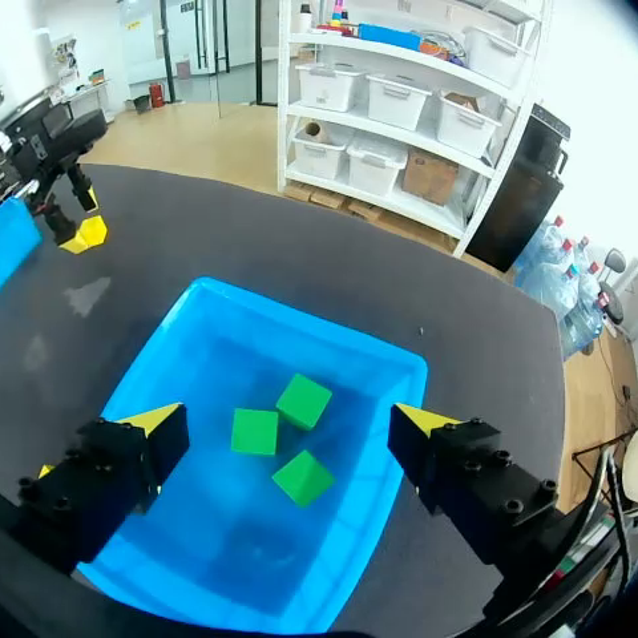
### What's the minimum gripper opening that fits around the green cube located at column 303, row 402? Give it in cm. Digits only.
2.9

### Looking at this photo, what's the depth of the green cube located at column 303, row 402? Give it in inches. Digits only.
7.2

